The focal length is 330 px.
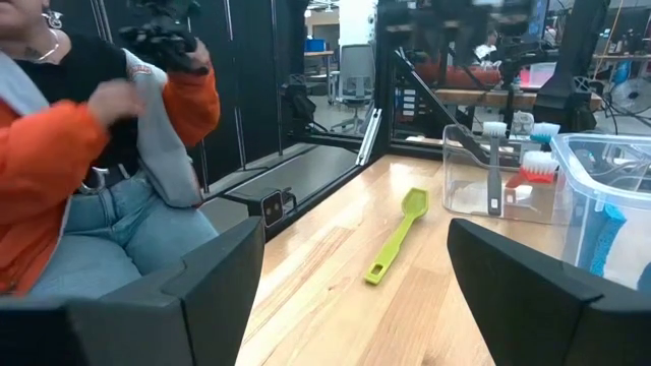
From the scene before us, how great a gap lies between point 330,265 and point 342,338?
11.1 cm

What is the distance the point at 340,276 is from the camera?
1.262 feet

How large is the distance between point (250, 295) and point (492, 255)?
0.065 m

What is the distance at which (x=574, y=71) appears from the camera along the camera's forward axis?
1.887ft

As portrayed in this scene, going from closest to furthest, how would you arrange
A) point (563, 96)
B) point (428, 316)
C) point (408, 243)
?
1. point (428, 316)
2. point (408, 243)
3. point (563, 96)

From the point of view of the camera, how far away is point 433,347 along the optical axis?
288 millimetres

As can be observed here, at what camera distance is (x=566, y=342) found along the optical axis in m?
0.060

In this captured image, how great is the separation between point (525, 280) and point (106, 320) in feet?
0.251

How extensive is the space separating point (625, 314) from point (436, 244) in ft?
1.326

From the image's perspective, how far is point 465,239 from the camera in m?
0.094

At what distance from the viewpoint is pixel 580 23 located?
0.550 meters

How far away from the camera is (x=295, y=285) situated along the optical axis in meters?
0.372

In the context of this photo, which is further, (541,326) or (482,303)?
(482,303)

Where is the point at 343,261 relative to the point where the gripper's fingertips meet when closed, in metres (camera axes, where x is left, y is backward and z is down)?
(-0.011, -0.300, 0.078)

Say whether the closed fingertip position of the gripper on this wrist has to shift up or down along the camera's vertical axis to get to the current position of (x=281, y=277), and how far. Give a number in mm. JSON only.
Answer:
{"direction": "down", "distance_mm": 91}

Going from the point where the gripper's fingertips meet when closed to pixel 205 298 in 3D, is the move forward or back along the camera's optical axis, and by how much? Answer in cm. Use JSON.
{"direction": "back", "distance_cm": 4.2}

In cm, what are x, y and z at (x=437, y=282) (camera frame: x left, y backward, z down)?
(-12.5, -36.7, 11.0)

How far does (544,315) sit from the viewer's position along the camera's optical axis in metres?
0.065

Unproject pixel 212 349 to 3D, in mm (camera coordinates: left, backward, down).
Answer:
(25, -72, 36)

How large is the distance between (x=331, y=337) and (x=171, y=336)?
0.900ft

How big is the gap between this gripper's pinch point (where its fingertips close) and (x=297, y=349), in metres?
0.227

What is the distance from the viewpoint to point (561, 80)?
59.7cm

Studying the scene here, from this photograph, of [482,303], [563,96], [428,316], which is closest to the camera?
[482,303]

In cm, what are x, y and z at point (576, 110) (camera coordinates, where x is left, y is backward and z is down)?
(-45.5, -59.3, -13.4)

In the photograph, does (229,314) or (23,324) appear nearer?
(23,324)

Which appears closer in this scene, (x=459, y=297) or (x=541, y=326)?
(x=541, y=326)
